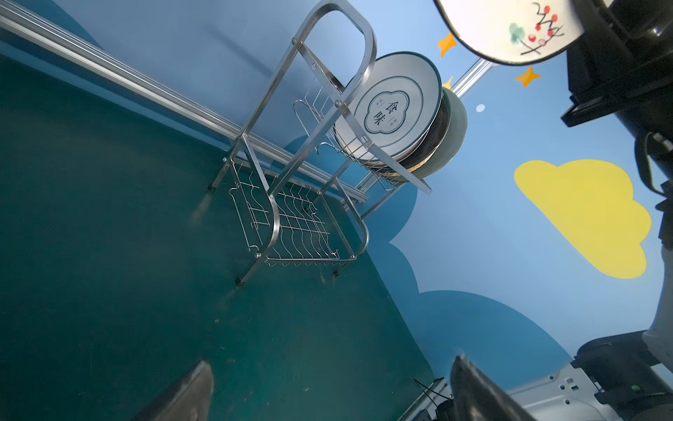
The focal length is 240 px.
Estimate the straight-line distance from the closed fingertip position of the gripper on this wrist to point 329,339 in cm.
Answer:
44.6

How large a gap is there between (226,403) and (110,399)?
124 mm

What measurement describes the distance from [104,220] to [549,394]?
69.8 centimetres

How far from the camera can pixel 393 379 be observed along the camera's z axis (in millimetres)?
579

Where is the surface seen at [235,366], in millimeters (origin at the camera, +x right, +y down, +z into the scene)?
(-142, 186, 346)

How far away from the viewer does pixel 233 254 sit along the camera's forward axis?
1.499 ft

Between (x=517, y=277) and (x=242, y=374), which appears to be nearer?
(x=242, y=374)

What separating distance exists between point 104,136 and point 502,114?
1.009 meters

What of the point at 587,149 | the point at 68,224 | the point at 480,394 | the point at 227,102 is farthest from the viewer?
the point at 587,149

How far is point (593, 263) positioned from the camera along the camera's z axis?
591 millimetres

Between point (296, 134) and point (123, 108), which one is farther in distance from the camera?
point (296, 134)

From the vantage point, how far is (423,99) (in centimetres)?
40.2

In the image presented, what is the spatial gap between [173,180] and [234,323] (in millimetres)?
287

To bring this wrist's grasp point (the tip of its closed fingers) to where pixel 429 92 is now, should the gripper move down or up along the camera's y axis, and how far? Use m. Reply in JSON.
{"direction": "up", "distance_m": 0.264}

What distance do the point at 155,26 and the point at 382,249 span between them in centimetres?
83.1

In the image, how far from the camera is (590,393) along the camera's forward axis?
32.6 centimetres

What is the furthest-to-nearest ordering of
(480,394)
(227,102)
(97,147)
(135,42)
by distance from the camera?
1. (227,102)
2. (135,42)
3. (97,147)
4. (480,394)

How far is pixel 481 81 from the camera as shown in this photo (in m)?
0.790

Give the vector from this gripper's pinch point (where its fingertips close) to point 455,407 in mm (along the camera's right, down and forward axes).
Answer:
(47, 12, -5)

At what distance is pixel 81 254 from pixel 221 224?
0.686 ft

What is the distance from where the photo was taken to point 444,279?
0.787 m

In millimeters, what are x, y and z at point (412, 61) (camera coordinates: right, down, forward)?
(139, -272, 410)

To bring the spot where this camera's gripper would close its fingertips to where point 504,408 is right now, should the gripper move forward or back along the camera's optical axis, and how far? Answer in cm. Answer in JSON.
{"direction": "back", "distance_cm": 2.6}

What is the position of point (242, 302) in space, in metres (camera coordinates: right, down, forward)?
(-0.157, 0.118, 0.412)

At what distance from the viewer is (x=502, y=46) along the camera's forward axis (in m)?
0.178

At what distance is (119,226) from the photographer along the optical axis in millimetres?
345

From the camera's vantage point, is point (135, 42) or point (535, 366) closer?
point (135, 42)
